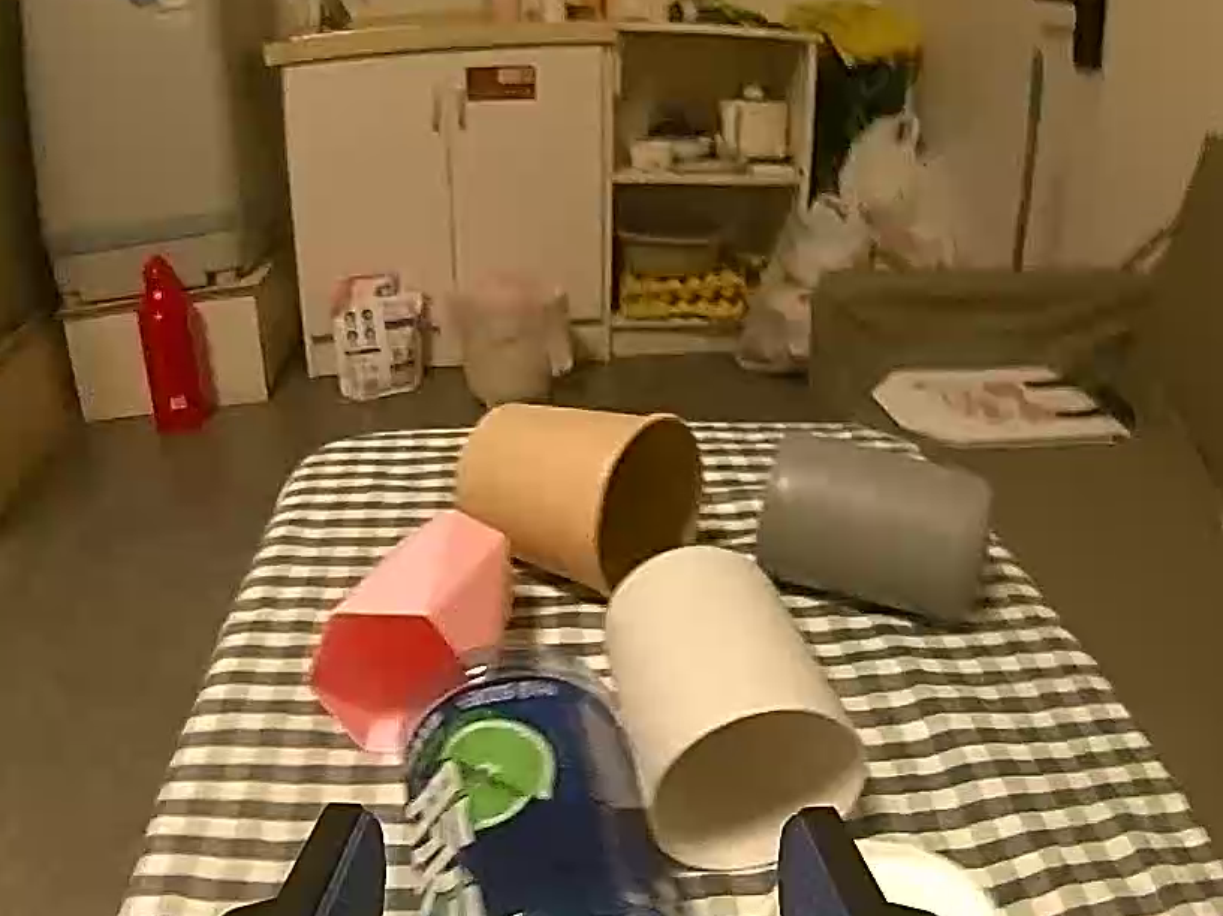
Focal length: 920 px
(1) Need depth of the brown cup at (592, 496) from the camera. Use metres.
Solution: ~0.377 m.
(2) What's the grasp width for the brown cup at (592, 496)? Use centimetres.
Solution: ~7.6 cm.
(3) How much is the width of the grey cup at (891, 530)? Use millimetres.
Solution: ~69 mm.
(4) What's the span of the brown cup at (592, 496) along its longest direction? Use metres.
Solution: ~0.116 m.
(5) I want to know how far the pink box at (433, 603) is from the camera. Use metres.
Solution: ~0.318 m.
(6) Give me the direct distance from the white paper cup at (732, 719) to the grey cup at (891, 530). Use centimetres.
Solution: ~17.2 cm.
